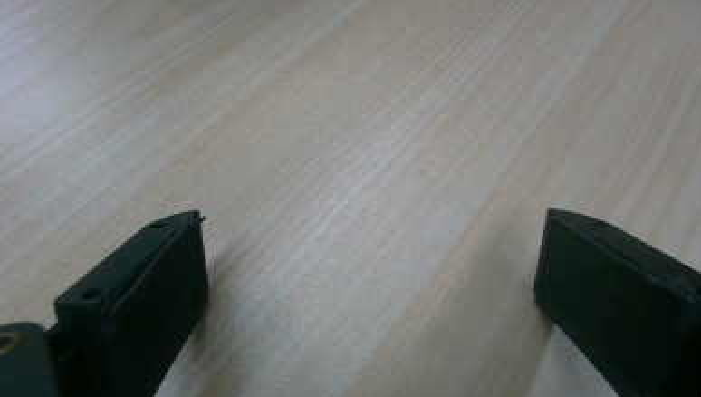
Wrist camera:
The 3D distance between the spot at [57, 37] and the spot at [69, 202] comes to 7.6 cm.
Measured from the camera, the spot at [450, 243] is 10.8 cm away.
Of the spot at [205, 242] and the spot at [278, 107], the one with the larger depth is the spot at [278, 107].
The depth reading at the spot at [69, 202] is 11.1 cm.
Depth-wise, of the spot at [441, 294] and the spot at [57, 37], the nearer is the spot at [441, 294].
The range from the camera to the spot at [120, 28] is 14.7 cm.
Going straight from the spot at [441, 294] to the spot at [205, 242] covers 6.4 cm.
